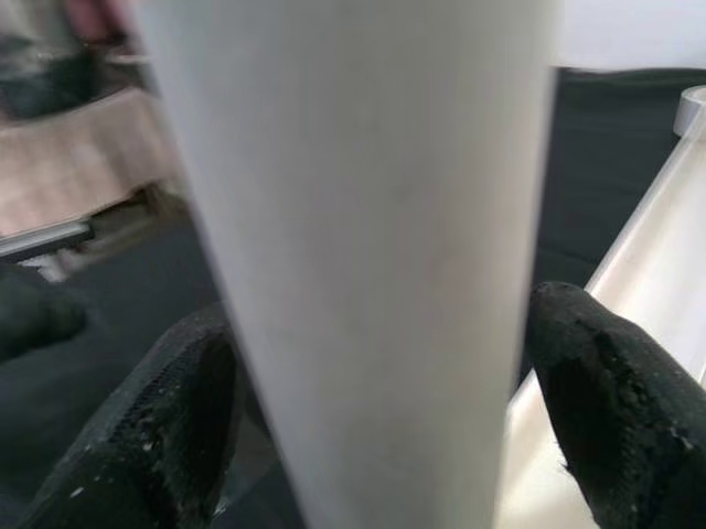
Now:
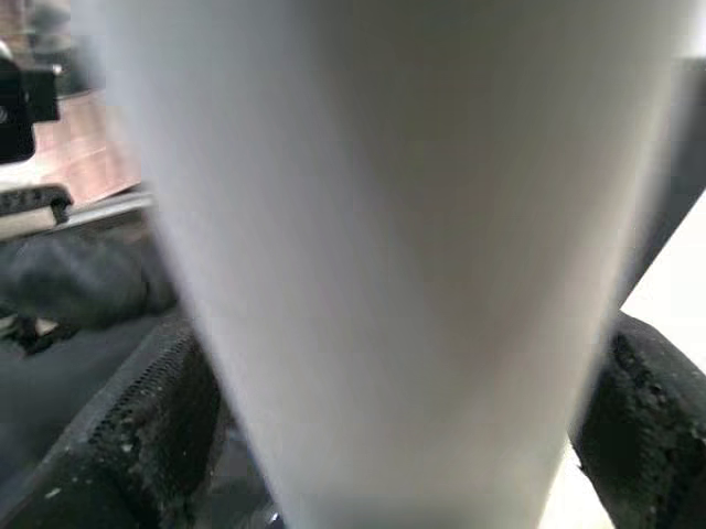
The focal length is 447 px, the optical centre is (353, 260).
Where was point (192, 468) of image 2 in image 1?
on the gripper
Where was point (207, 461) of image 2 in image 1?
on the gripper
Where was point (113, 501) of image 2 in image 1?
on the gripper
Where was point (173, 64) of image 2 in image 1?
out of view
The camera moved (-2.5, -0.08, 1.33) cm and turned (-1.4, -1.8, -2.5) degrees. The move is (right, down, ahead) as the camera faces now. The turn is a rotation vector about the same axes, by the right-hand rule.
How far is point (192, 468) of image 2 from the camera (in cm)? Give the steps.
Match in image 1: it moves with the camera, so can't triangulate
Estimated depth ≈ 6.9 cm
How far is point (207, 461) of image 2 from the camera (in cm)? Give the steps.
Match in image 1: it moves with the camera, so can't triangulate
Estimated depth ≈ 7.3 cm
